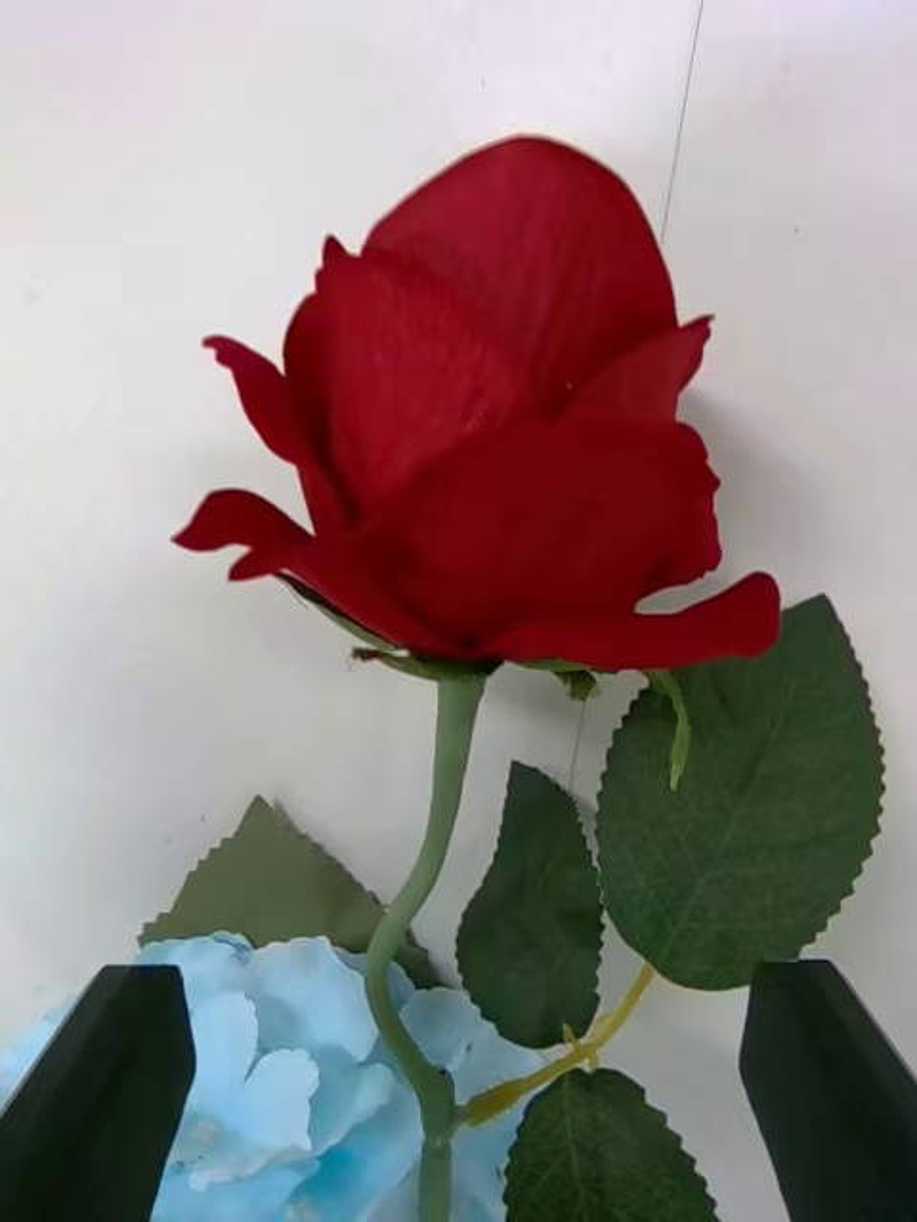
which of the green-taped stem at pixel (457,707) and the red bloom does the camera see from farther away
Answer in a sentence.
Comparing the green-taped stem at pixel (457,707) with the red bloom, the object at greater depth is the green-taped stem.
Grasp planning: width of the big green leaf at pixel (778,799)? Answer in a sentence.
From the image, the width of the big green leaf at pixel (778,799) is estimated at 53 mm.
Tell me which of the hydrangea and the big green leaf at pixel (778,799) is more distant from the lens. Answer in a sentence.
For the hydrangea versus the big green leaf at pixel (778,799), the deeper object is the hydrangea.
